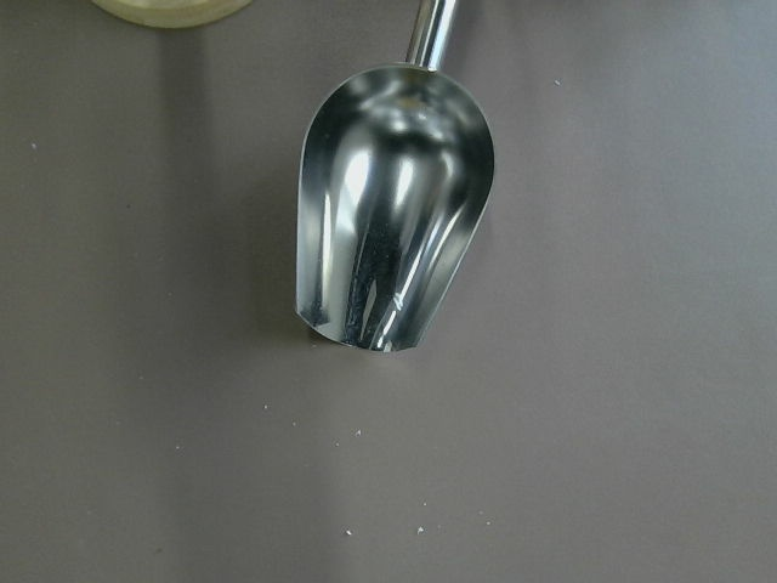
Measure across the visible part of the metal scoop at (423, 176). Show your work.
True span ≈ 9.6 cm
Edge pixels: (300, 163), (492, 184)
Span in the image = √((492 - 300)² + (184 - 163)²) = 193 px
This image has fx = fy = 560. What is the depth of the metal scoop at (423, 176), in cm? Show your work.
Distance = focal length · true span / span in the image = 560 · 9.6 / 193 = 27.9 cm
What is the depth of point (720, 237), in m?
0.316
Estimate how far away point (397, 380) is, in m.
0.315
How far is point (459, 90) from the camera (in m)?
0.270
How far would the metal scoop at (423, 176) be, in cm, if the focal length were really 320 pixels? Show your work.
Distance = focal length · true span / span in the image = 320 · 9.6 / 193 = 15.9 cm
